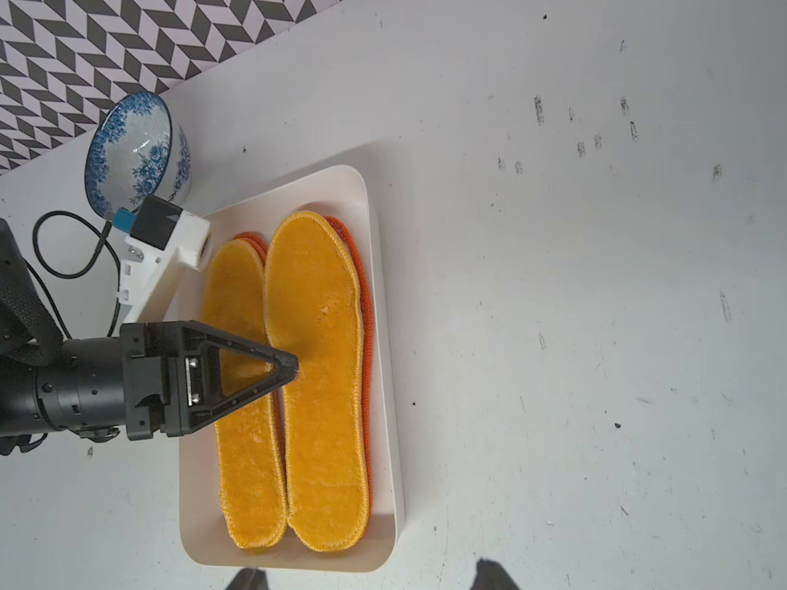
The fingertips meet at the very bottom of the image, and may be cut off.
Does the orange-edged insole located at (366, 321) sit on the left-hand side of the gripper in this picture? (yes/no)
Answer:
no
